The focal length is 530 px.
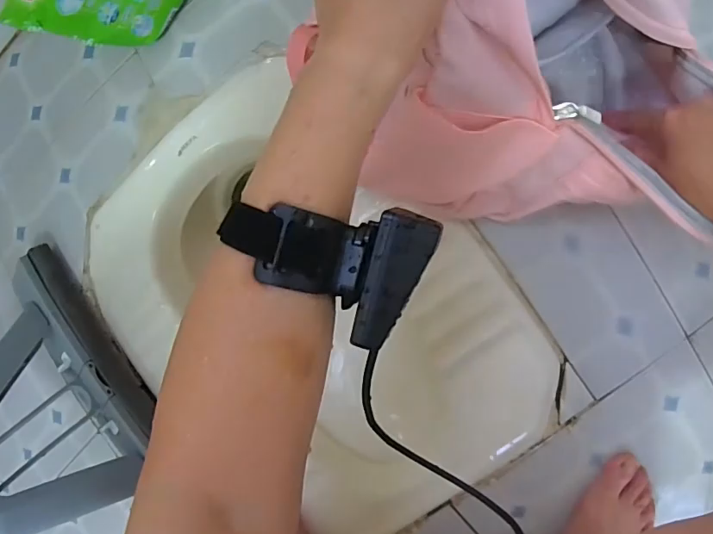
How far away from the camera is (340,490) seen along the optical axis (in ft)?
1.725

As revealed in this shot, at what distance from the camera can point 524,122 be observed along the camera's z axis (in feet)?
1.118

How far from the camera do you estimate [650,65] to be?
412 millimetres

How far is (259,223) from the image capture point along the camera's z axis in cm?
24.2

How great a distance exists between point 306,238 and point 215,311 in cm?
5.3

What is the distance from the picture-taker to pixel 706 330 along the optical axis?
0.445 metres

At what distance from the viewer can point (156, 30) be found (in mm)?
495

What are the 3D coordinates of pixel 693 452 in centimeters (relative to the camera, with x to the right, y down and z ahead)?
(35.4, 19.9, 45.7)

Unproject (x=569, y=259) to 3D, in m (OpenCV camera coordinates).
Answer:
(0.197, -0.009, 0.464)

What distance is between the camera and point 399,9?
0.230 metres

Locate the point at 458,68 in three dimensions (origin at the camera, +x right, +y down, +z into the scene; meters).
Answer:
(0.054, -0.121, 0.301)

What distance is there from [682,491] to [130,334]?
0.640m

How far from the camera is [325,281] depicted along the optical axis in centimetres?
24.8

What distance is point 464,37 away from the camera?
287 millimetres
